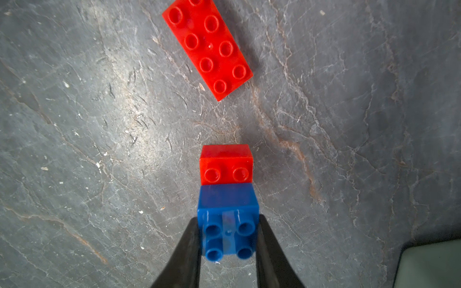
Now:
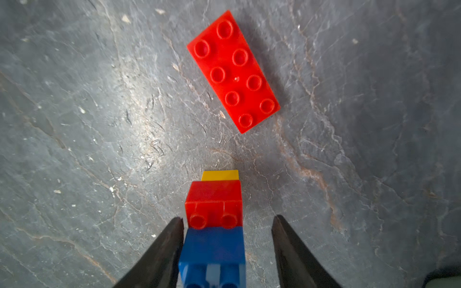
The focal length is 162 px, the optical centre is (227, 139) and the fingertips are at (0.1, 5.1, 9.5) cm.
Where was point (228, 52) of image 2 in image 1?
[200, 19]
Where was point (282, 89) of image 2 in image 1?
[257, 60]
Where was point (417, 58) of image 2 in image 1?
[380, 28]
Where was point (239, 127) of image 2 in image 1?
[214, 94]
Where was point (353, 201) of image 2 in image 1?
[330, 172]
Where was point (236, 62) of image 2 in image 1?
[208, 28]
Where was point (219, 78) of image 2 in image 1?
[193, 45]
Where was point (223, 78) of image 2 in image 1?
[197, 44]
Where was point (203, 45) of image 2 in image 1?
[176, 13]
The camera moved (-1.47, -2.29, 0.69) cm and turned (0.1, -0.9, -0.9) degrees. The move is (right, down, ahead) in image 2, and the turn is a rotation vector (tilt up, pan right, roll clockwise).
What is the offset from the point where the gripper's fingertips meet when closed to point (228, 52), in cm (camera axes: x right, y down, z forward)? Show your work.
Match in image 1: (200, 19)
Lens distortion: small, but non-square pixels can throw off triangulation
Estimated depth ≈ 9.7 cm
Right of the camera ≈ 0.1 cm
Down from the camera ≈ -4.9 cm
Offset = (right, down, depth) - fingertips = (0.1, -4.9, 9.7) - (0.1, 5.1, 9.5) = (0.0, -10.0, 0.2) cm
Between the fingers? no
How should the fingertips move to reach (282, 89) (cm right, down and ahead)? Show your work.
Match in image 1: (257, 60)
Lens distortion: small
With the camera's turn undone = (257, 60) rotated by (-0.1, 0.9, 0.9) degrees = (261, 61)
Parallax in y = 61 - 89 = -28 px
Pixels from centre = 61 - 139 = -78 px
Depth = (focal length * move down - pixels from centre * move ahead) / parallax = (162 * (-2.29) - (-78) * 0.69) / (-28) = (-370.98 - (-53.82)) / (-28) = -317.16 / (-28) = 11.3 cm
Right of the camera ≈ 3.9 cm
Down from the camera ≈ -3.3 cm
Offset = (right, down, depth) - fingertips = (3.9, -3.3, 11.3) - (0.1, 5.1, 9.5) = (3.8, -8.4, 1.8) cm
Between the fingers? no
